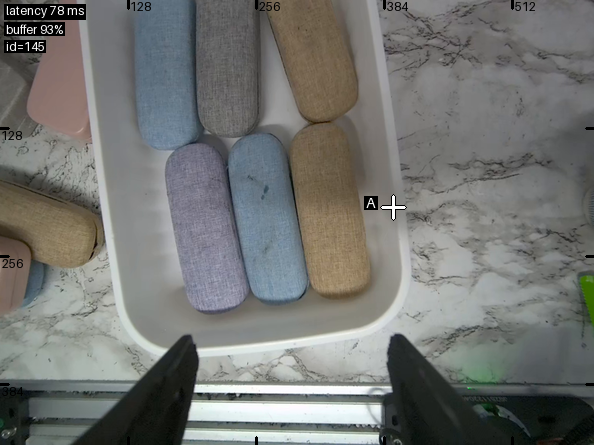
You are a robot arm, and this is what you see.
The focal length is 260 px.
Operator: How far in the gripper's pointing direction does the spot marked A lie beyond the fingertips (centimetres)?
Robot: roughly 12.8 cm
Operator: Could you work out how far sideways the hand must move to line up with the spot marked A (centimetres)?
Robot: 7.9 cm right
